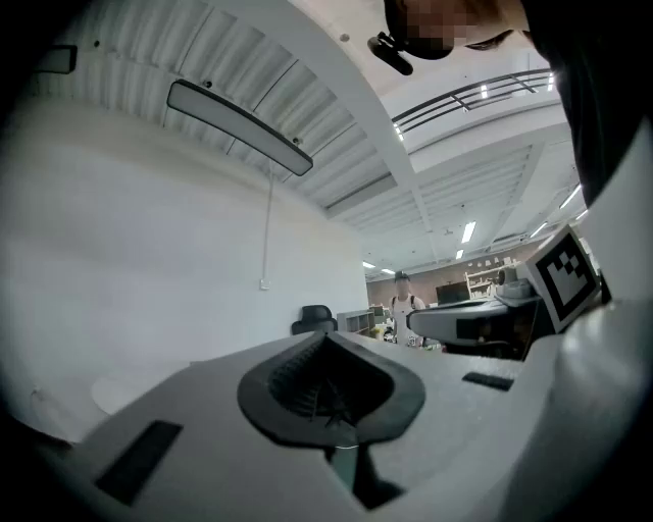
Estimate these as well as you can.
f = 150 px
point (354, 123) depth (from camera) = 1.18 metres.
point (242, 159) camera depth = 1.41 metres.
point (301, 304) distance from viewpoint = 1.57 metres.
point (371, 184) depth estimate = 2.04 metres.
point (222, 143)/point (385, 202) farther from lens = Point (385, 202).
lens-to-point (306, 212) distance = 2.08 metres.
